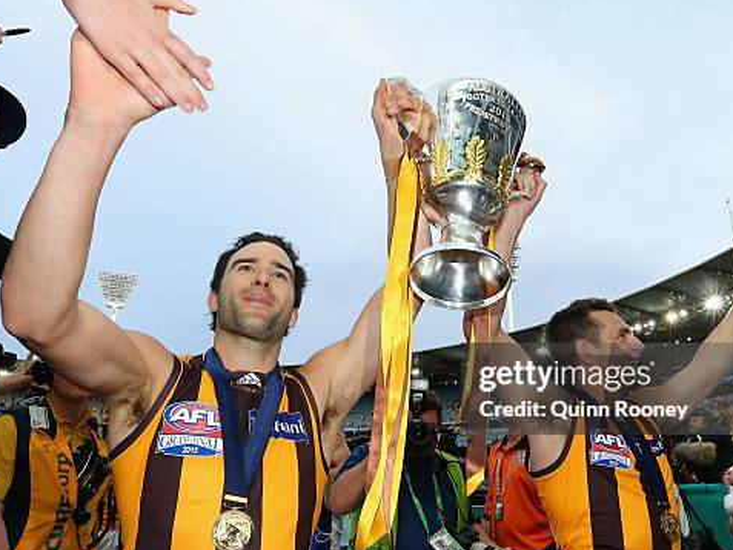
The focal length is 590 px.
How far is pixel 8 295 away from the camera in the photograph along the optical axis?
4.71 ft

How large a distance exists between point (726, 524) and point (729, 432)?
20.5 feet

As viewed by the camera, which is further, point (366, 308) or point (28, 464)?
point (28, 464)

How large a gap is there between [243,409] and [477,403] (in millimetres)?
865

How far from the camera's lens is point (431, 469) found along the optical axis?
14.4 ft

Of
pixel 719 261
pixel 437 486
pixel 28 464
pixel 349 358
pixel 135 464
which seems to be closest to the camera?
pixel 135 464

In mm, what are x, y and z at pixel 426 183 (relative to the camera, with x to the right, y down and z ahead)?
(189, -288, 1869)

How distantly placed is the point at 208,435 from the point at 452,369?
37.2 metres

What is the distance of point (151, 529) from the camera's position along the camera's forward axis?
186 cm

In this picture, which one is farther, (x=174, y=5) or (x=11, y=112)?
(x=11, y=112)

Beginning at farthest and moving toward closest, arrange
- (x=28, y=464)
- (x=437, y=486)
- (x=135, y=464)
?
(x=437, y=486) → (x=28, y=464) → (x=135, y=464)

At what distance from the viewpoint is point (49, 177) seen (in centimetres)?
135

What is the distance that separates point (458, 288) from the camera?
185 centimetres

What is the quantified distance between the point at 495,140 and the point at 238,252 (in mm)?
1213

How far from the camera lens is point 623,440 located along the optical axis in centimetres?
301

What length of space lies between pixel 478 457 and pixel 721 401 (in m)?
19.9

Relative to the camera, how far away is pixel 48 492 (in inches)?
118

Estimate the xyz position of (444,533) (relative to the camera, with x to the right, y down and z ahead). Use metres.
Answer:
(0.53, 1.76, 4.03)

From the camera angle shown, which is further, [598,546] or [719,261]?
[719,261]

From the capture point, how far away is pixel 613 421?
310 cm

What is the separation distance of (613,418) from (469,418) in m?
1.23

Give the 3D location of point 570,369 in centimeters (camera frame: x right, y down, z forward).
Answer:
(114, 53, 330)

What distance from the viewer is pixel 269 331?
230cm
